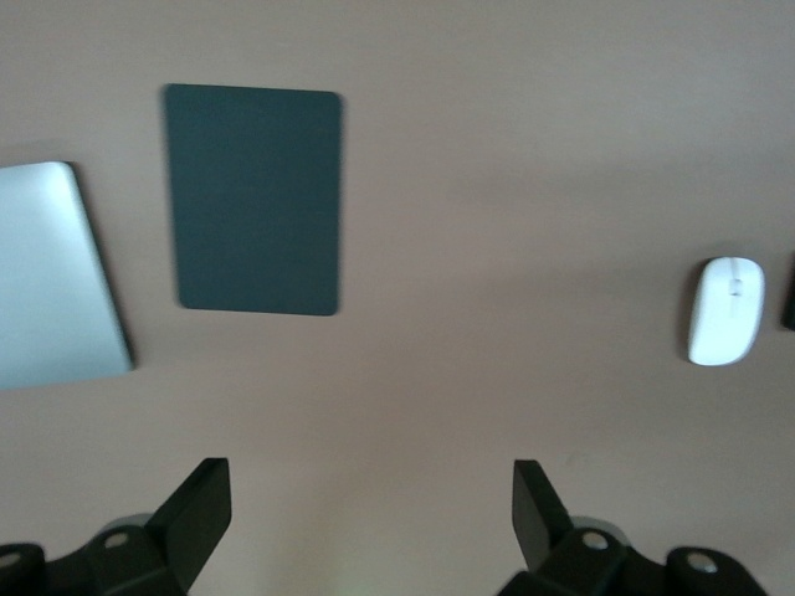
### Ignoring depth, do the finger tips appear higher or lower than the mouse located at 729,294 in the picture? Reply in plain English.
The finger tips are lower in the picture.

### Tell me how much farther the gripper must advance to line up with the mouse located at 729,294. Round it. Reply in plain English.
Depth-wise, along the approach, the mouse located at 729,294 lies in front of the fingers by 0.30 m.

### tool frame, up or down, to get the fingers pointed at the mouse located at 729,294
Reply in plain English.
In the tool frame, pointing straight at the mouse located at 729,294 requires the gripper to move up.

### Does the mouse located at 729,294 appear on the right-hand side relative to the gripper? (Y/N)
Y

